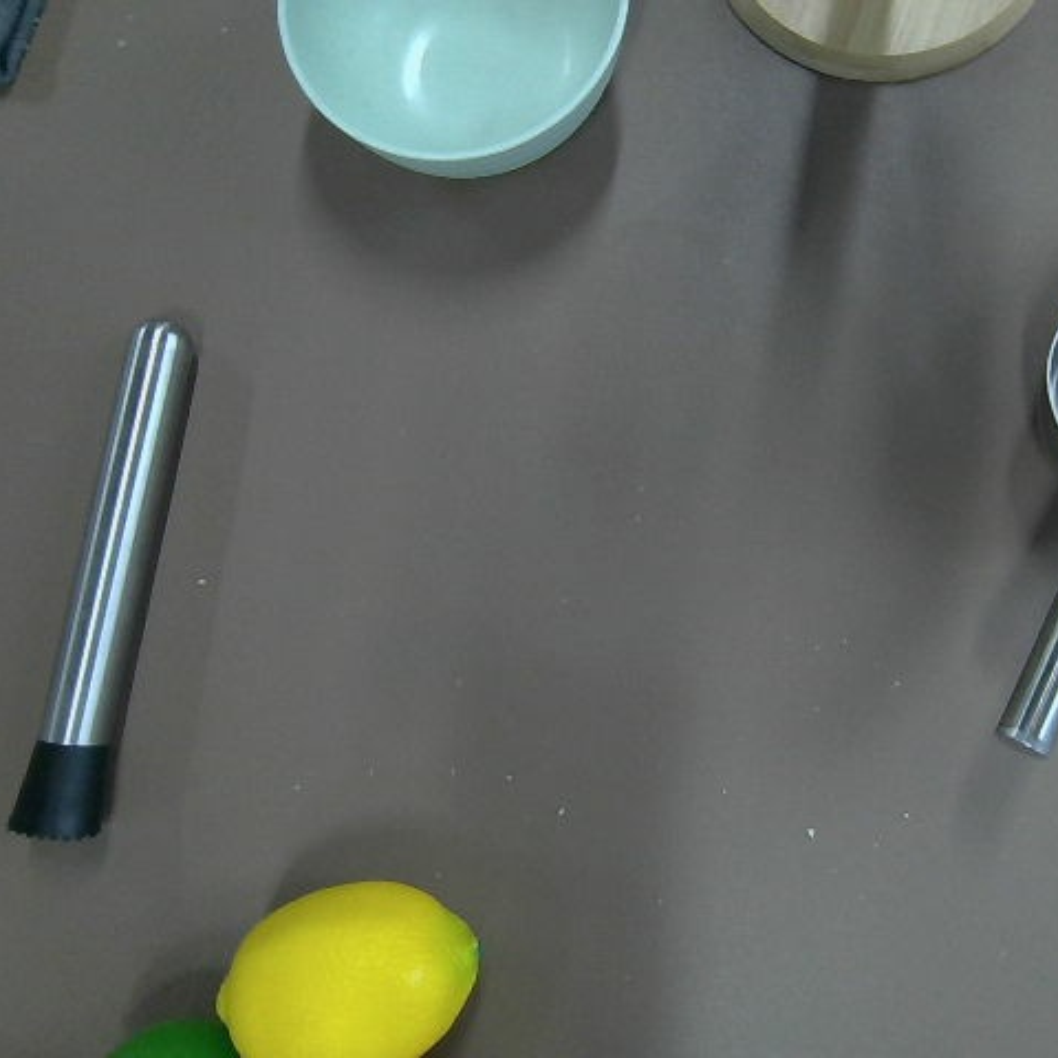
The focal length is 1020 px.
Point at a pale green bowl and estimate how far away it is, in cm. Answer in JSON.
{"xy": [455, 78], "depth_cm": 43.4}
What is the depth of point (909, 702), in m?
0.397
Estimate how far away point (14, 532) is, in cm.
42.6
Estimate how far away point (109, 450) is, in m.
0.409
